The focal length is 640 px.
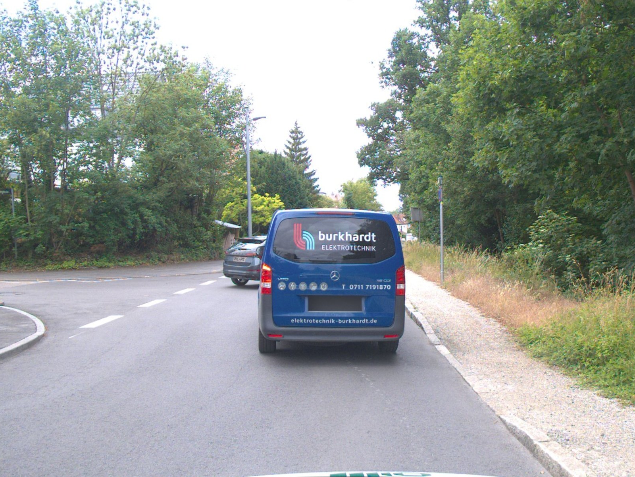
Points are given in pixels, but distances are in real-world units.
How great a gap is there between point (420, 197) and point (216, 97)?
13.1 meters

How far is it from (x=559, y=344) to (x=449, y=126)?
608 inches

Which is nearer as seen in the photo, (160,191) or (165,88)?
(165,88)

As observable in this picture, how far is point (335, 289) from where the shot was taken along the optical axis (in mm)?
7587

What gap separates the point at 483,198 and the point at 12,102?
16.8m

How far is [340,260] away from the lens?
7.59m

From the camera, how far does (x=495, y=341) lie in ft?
30.4

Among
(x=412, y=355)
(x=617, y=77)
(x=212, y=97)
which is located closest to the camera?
(x=412, y=355)

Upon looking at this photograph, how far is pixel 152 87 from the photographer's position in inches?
1086

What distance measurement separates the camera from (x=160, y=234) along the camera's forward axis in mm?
29482

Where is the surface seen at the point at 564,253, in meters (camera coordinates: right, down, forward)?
(7.21, 0.42, 18.41)

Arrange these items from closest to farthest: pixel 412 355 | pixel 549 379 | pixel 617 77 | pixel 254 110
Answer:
pixel 549 379
pixel 412 355
pixel 617 77
pixel 254 110

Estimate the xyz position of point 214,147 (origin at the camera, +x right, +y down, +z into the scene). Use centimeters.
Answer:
(-491, -413, 3073)

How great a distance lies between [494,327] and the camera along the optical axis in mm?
10383

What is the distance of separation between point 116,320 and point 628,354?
27.7 ft

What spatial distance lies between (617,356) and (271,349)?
13.5 feet

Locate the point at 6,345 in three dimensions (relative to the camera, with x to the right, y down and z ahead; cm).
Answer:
(-406, 133, 856)

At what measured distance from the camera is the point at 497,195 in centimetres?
2205

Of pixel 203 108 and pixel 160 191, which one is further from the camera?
pixel 203 108

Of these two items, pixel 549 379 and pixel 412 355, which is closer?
pixel 549 379

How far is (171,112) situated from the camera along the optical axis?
30.1 metres

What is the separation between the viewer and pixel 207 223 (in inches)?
1354

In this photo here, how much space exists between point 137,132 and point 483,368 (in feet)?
83.9
